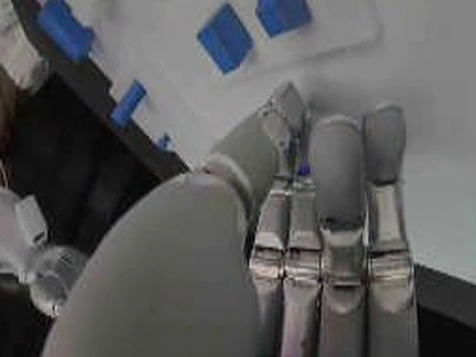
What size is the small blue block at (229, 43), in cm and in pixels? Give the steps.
Real size ~ 2.0 cm
Edges: (212, 19), (241, 61)
Size in pixels = sqrt((241 - 212)**2 + (61 - 19)**2) = 51 px
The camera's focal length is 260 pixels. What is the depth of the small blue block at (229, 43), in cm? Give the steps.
Distance from the camera = focal length * real size / size in pixels = 260 * 2.0 / 51 = 10.2 cm
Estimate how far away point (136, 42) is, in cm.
19.3
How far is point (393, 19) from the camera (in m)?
0.070
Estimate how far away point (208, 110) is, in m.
0.215
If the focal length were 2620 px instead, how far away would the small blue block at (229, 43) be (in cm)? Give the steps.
Distance from the camera = focal length * real size / size in pixels = 2620 * 2.0 / 51 = 102.7 cm
